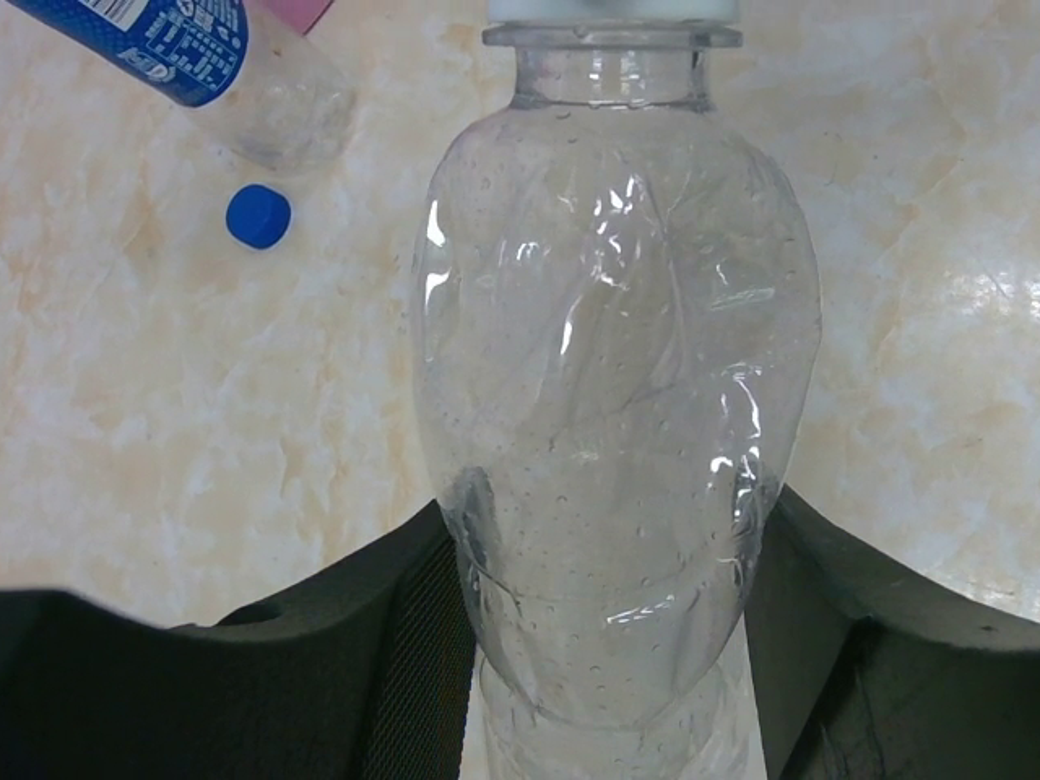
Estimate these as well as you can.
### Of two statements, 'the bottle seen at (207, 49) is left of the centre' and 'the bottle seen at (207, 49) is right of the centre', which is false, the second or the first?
the second

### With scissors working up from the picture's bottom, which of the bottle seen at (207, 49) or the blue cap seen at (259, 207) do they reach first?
the blue cap

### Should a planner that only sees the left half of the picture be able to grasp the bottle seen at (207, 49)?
yes

